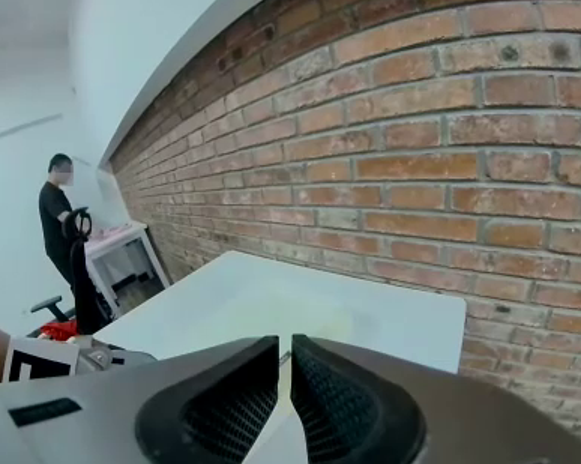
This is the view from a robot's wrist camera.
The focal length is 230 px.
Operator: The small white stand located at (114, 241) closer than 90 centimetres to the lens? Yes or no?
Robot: No
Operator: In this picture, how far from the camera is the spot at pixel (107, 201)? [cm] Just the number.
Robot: 215.7
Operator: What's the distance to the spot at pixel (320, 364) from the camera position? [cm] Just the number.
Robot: 8.1
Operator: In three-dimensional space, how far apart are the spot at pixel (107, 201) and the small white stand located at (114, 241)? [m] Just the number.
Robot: 0.965
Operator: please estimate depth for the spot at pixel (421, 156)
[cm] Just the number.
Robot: 37.3
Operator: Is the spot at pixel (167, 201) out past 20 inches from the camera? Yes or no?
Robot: Yes
